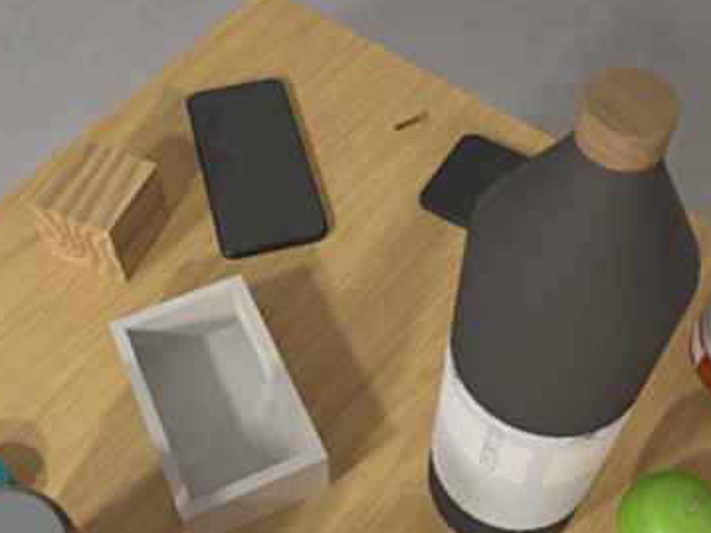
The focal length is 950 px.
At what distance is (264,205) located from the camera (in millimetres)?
656

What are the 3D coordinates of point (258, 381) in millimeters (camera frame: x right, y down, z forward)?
(-60, 70, 586)

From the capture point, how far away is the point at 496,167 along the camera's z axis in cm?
67.5

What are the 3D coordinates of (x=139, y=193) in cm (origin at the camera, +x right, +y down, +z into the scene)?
(-13.6, -4.6, 60.2)

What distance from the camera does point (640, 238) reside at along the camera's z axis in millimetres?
319

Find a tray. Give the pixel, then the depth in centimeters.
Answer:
(220, 409), 57.5 centimeters

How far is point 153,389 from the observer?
0.583 metres

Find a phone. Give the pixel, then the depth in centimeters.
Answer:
(256, 169), 67.3 centimeters

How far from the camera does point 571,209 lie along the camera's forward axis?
0.317m

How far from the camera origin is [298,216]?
650 mm

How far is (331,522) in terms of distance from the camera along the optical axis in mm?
540

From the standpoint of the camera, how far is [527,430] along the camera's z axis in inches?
15.78
